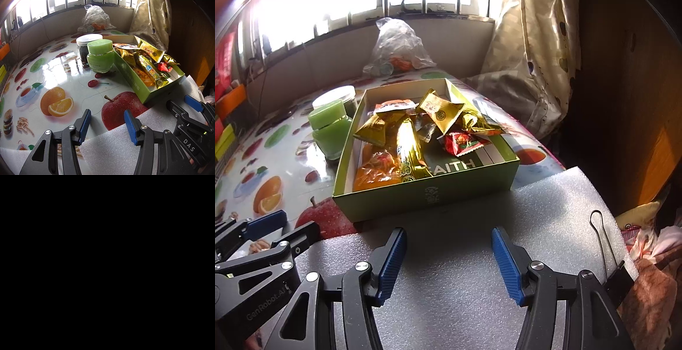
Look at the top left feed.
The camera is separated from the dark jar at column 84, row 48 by 17.8 cm.
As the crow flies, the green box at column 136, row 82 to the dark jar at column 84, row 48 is 14.2 cm.
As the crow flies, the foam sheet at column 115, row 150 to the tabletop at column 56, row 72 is 21.6 cm.
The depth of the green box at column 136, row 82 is 13.4 cm.
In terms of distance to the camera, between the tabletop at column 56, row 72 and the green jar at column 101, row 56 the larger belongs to the tabletop.
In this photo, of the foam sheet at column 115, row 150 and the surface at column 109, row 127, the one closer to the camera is the foam sheet at column 115, row 150.
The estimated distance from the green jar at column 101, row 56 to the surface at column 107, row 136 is 13.3 cm.
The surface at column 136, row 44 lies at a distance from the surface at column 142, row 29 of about 49.4 cm.
